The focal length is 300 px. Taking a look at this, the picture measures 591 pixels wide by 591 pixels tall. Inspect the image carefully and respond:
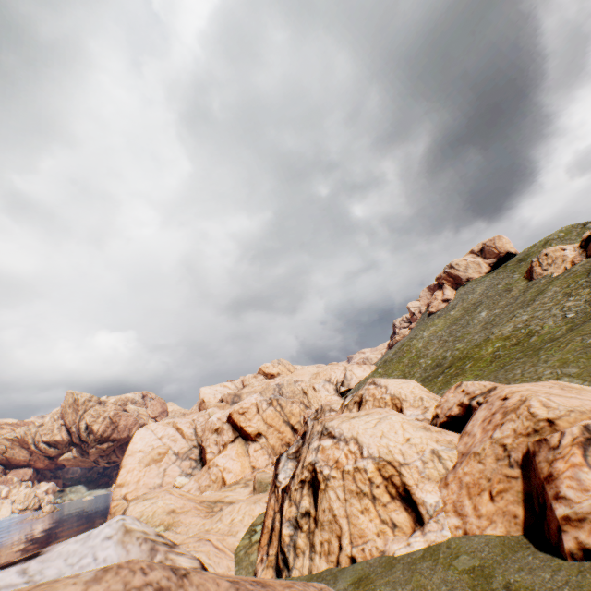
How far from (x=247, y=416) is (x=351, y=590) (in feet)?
197

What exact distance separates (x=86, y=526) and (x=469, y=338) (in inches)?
3834

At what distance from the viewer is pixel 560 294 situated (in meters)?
48.6

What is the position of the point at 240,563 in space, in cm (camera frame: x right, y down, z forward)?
(-325, 1589, 1750)

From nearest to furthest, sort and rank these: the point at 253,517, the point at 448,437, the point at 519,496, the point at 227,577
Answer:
the point at 227,577, the point at 519,496, the point at 448,437, the point at 253,517

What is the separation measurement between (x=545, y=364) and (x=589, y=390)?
10413 millimetres

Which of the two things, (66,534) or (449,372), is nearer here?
(449,372)

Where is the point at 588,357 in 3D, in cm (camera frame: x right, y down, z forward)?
(2155, 458, 2172)

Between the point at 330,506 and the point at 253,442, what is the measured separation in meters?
54.4

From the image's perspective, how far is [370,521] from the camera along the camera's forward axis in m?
13.3

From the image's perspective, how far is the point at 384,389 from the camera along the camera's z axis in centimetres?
3080

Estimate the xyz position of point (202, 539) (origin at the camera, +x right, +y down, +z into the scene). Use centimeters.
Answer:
(-578, 1520, 1839)

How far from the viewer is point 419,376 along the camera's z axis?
201 feet

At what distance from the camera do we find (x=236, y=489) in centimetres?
3612

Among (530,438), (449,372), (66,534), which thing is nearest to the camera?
(530,438)

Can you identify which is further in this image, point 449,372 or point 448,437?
point 449,372

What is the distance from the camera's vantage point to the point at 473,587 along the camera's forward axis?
8211mm

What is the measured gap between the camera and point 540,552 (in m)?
8.23

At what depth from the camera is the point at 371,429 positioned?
16.7 m

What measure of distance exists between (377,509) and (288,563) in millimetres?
5782

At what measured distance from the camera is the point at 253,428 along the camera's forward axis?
64.5m

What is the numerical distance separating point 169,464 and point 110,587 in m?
76.0

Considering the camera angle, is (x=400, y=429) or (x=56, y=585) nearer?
(x=56, y=585)
